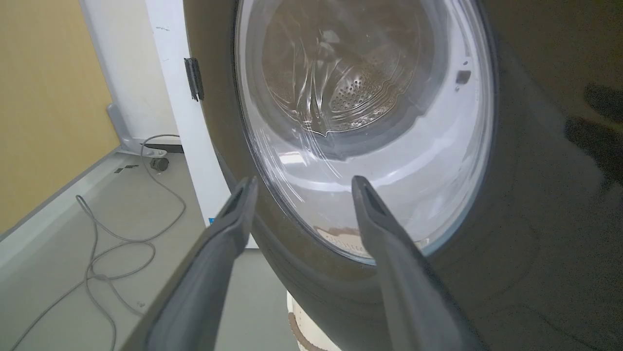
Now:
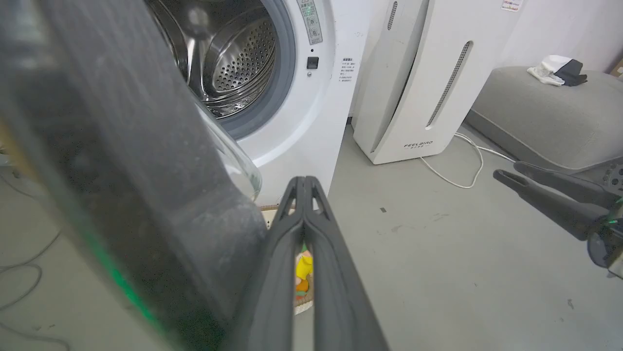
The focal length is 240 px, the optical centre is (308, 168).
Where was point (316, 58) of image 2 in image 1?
[472, 74]
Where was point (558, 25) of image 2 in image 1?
out of view
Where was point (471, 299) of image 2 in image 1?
out of view
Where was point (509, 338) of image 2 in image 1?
out of view
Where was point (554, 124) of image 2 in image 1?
out of view
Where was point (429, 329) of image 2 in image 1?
out of view
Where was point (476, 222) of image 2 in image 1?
out of view
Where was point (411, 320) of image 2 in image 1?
out of view
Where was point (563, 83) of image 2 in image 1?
out of view
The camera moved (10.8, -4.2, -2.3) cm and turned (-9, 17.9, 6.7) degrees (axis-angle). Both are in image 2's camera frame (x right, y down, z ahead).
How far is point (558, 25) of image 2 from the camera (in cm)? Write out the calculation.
In image 1: out of view, so can't triangulate
Depth: about 116.1 cm
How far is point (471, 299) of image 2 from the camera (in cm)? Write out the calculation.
In image 1: out of view, so can't triangulate
Depth: about 62.4 cm
